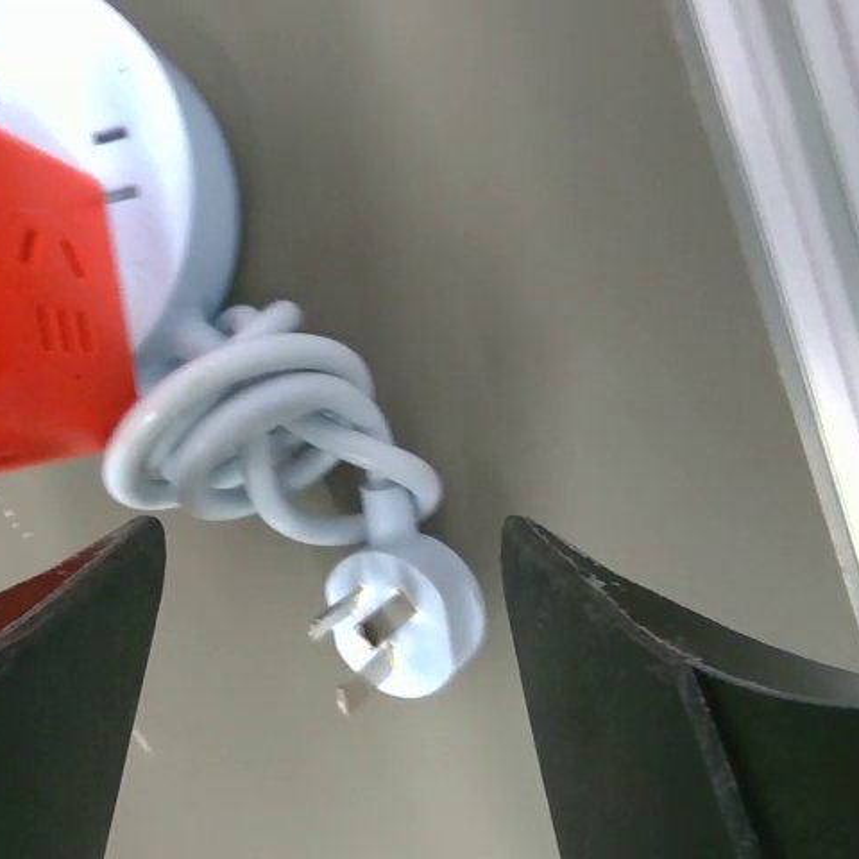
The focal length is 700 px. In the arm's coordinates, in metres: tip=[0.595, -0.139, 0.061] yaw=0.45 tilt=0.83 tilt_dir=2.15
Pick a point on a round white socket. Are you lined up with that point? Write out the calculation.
Round white socket: at (59, 72)
Where the gripper would land if lowered vertically: (344, 514)
Gap right in the picture ≈ -0.059 m
Gap up in the picture ≈ 0.096 m
Picture right, in the arm's axes = (cos(yaw), sin(yaw)) = (cos(0.45), sin(0.45)) = (0.900, 0.435)
Picture up, in the arm's axes = (-sin(yaw), cos(yaw)) = (-0.435, 0.900)
Move = gap right · picture right + gap up · picture up = -0.059 · (0.900, 0.435) + 0.096 · (-0.435, 0.900) = (-0.095, 0.061) m
New position = tip + move = (0.595, -0.139) + (-0.095, 0.061) = (0.500, -0.078) m
Distance to move = √((-0.095)² + 0.061²) = 0.113 m
Lined up (within 0.02 m)? 0.113 ≥ 0.02, so no
